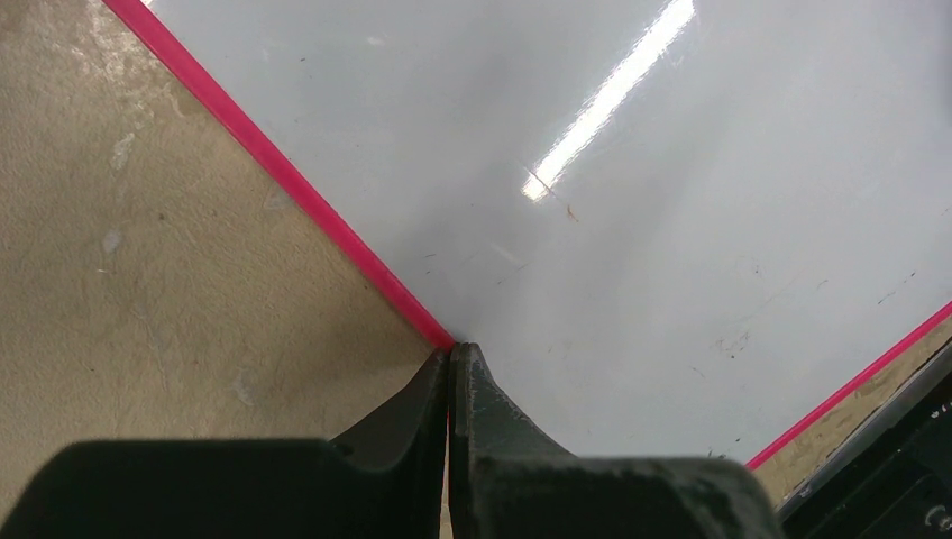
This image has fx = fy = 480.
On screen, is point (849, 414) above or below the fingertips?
below
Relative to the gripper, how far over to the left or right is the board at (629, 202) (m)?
0.053 metres right
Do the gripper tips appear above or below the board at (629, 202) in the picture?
below
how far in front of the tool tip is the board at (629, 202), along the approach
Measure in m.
0.035 metres
